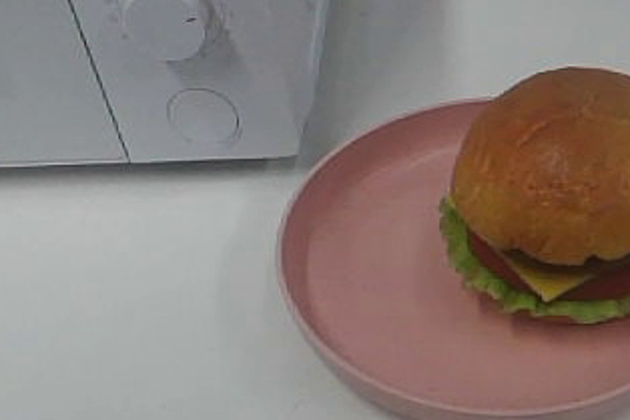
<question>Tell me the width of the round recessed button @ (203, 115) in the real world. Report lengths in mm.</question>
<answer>roughly 34 mm</answer>
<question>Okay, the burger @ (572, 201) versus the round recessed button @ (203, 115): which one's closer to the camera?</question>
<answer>the burger</answer>
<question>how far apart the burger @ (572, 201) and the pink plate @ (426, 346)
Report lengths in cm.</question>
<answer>roughly 10 cm</answer>
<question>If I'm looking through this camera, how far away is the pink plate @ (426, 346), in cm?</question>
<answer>roughly 45 cm</answer>
